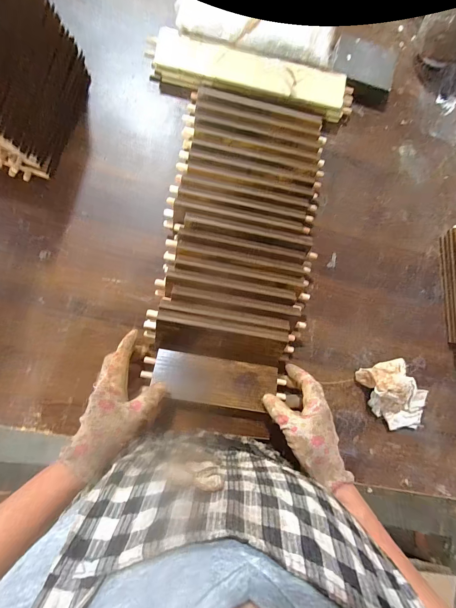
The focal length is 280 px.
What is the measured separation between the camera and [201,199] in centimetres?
38.2

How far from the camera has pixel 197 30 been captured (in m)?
0.404

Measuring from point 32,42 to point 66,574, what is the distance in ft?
1.617

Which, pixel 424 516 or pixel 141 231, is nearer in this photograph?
pixel 141 231

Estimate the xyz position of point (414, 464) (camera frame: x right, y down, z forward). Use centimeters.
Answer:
(29.9, 25.7, 45.5)

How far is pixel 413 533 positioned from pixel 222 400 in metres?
1.459

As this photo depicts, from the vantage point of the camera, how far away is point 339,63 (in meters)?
0.441

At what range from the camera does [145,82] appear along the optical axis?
433 mm

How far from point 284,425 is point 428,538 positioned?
1.481 m

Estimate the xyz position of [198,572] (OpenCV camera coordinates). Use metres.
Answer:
(-0.016, 0.148, 0.156)

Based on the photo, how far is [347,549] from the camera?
191 millimetres

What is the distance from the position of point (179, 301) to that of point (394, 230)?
0.371 metres

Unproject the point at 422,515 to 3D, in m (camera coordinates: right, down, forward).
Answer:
(0.860, 0.936, 1.256)

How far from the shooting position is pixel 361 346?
1.501 ft

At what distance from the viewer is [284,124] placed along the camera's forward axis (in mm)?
396

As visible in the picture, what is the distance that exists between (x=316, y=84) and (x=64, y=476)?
60.0 centimetres

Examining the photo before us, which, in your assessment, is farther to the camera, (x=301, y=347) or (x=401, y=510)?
(x=401, y=510)

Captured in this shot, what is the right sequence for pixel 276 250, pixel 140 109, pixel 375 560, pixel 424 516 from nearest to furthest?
pixel 375 560 → pixel 276 250 → pixel 140 109 → pixel 424 516

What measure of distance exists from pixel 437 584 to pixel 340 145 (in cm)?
161.4

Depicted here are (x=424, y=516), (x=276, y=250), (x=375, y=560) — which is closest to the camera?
(x=375, y=560)

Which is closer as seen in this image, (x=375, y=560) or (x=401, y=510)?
(x=375, y=560)

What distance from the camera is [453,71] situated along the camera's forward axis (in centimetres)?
48.5

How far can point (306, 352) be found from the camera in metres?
0.442
